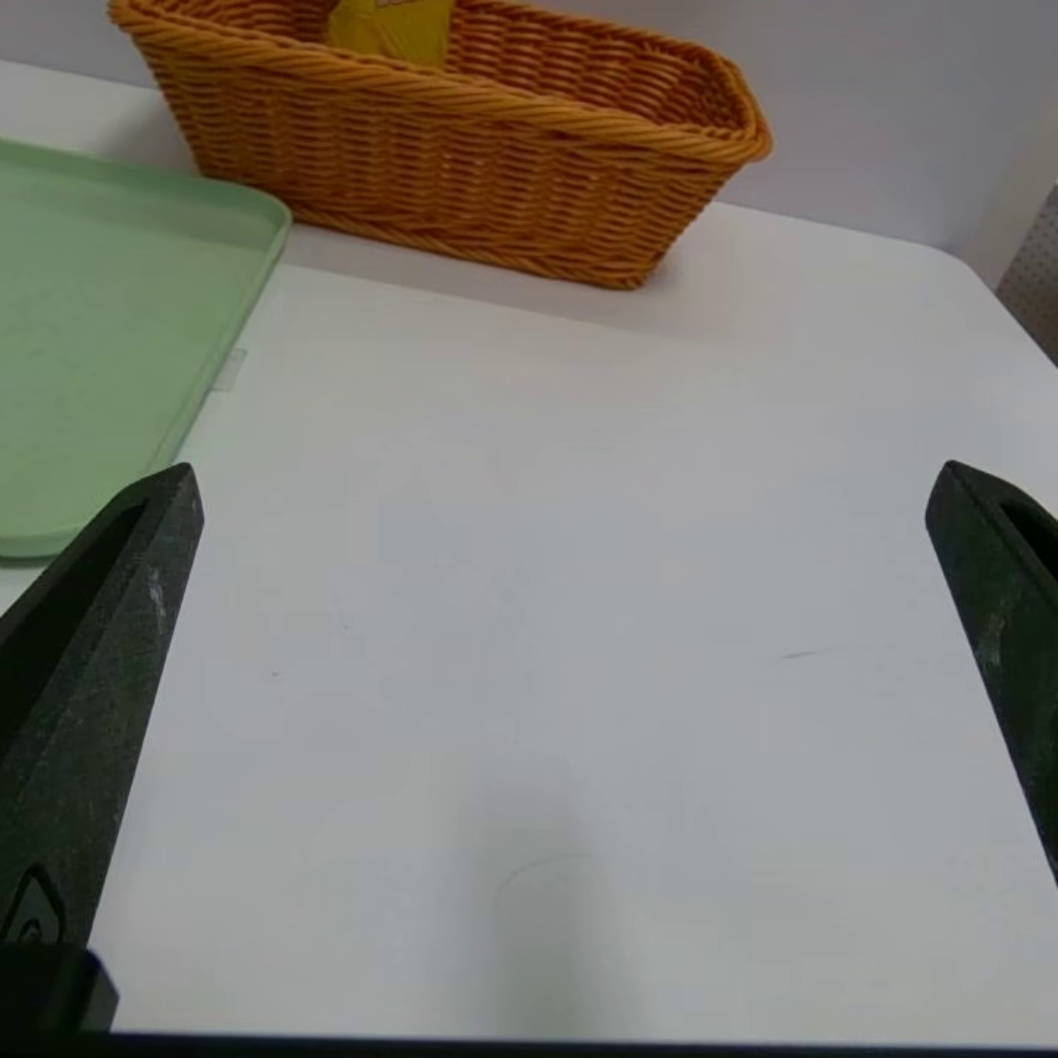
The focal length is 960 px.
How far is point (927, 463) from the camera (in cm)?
39.3
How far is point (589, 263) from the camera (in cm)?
45.4
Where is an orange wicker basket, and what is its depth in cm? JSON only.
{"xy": [534, 159], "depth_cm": 41.1}
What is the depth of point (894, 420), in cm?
41.5
